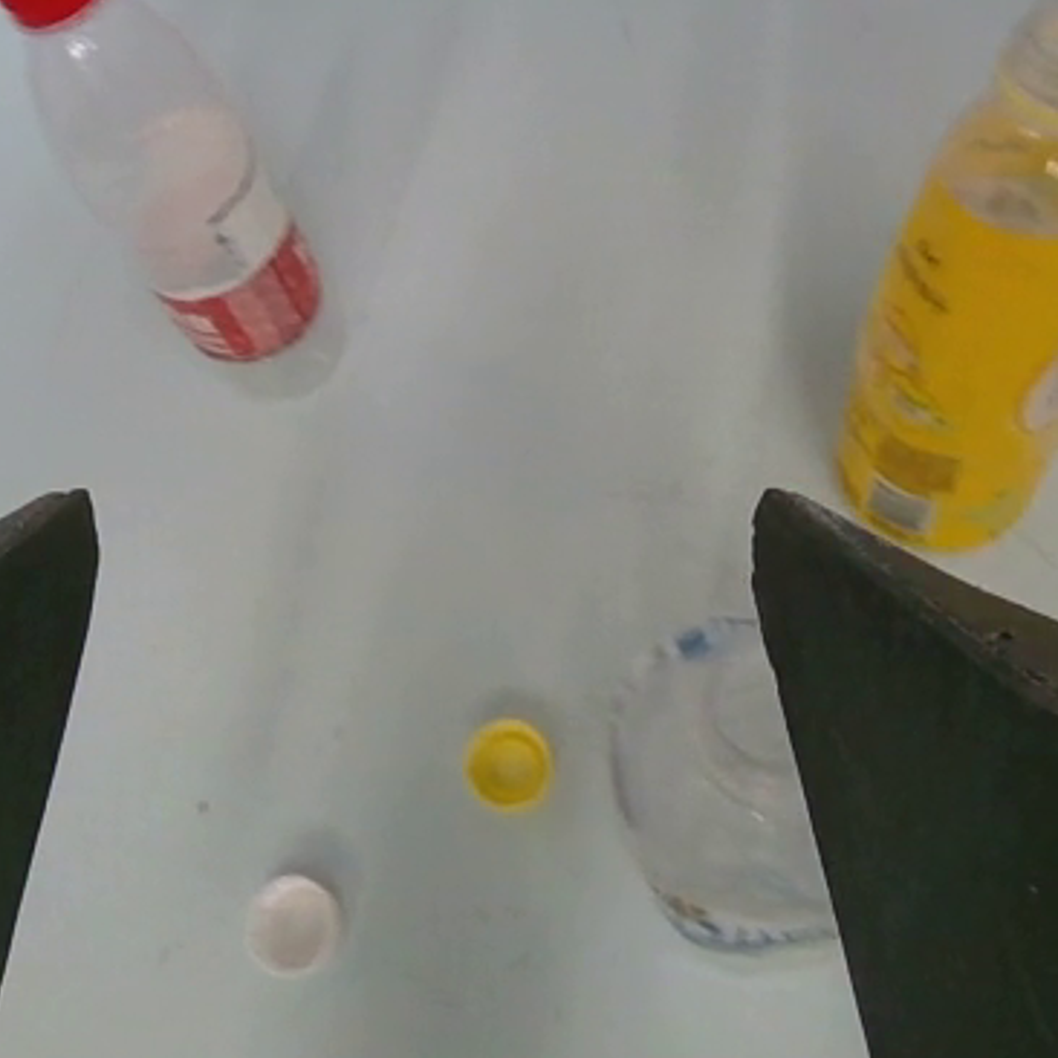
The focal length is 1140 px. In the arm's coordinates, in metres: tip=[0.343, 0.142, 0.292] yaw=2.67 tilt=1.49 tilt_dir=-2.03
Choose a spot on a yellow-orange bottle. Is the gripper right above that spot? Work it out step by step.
Yellow-orange bottle: pixel (998, 290)
Spot straight below the gripper: (630, 898)
Error right in the picture ≈ 0.119 m
Error up in the picture ≈ 0.108 m
Picture right, in the arm's axes = (cos(yaw), sin(yaw)) = (cos(2.67), sin(2.67)) = (-0.891, 0.454)
Picture up, in the arm's axes = (-sin(yaw), cos(yaw)) = (-0.454, -0.891)
Move = error right × picture right + error up × picture up = 0.119 × (-0.891, 0.454) + 0.108 × (-0.454, -0.891) = (-0.155, -0.042) m
Goal = tip + move = (0.343, 0.142) + (-0.155, -0.042) = (0.188, 0.100) m
Distance to move = √((-0.155)² + (-0.042)²) = 0.161 m
Lined up (within 0.02 m)? 0.161 ≥ 0.02, so no
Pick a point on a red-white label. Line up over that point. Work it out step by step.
Red-white label: pixel (252, 319)
Spot straight below the gripper: (630, 898)
Error right in the picture ≈ -0.117 m
Error up in the picture ≈ 0.202 m
Picture right, in the arm's axes = (cos(yaw), sin(yaw)) = (cos(2.67), sin(2.67)) = (-0.891, 0.454)
Picture up, in the arm's axes = (-sin(yaw), cos(yaw)) = (-0.454, -0.891)
Move = error right × picture right + error up × picture up = -0.117 × (-0.891, 0.454) + 0.202 × (-0.454, -0.891) = (0.013, -0.233) m
Goal = tip + move = (0.343, 0.142) + (0.013, -0.233) = (0.356, -0.091) m
Distance to move = √(0.013² + (-0.233)²) = 0.233 m
Lined up before the move (within 0.02 m)? 0.233 ≥ 0.02, so no
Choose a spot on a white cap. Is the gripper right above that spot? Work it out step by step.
White cap: pixel (296, 920)
Spot straight below the gripper: (630, 898)
Error right in the picture ≈ -0.114 m
Error up in the picture ≈ -0.003 m
Picture right, in the arm's axes = (cos(yaw), sin(yaw)) = (cos(2.67), sin(2.67)) = (-0.891, 0.454)
Picture up, in the arm's axes = (-sin(yaw), cos(yaw)) = (-0.454, -0.891)
Move = error right × picture right + error up × picture up = -0.114 × (-0.891, 0.454) + (-0.003) × (-0.454, -0.891) = (0.103, -0.049) m
Goal = tip + move = (0.343, 0.142) + (0.103, -0.049) = (0.446, 0.093) m
Distance to move = √(0.103² + (-0.049)²) = 0.114 m
Lined up (within 0.02 m)? 0.114 ≥ 0.02, so no
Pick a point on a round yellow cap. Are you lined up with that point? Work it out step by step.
Round yellow cap: pixel (510, 753)
Spot straight below the gripper: (630, 898)
Error right in the picture ≈ -0.037 m
Error up in the picture ≈ 0.048 m
Picture right, in the arm's axes = (cos(yaw), sin(yaw)) = (cos(2.67), sin(2.67)) = (-0.891, 0.454)
Picture up, in the arm's axes = (-sin(yaw), cos(yaw)) = (-0.454, -0.891)
Move = error right × picture right + error up × picture up = -0.037 × (-0.891, 0.454) + 0.048 × (-0.454, -0.891) = (0.011, -0.060) m
Goal = tip + move = (0.343, 0.142) + (0.011, -0.060) = (0.354, 0.082) m
Distance to move = √(0.011² + (-0.060)²) = 0.061 m
Lined up (within 0.02 m)? 0.061 ≥ 0.02, so no
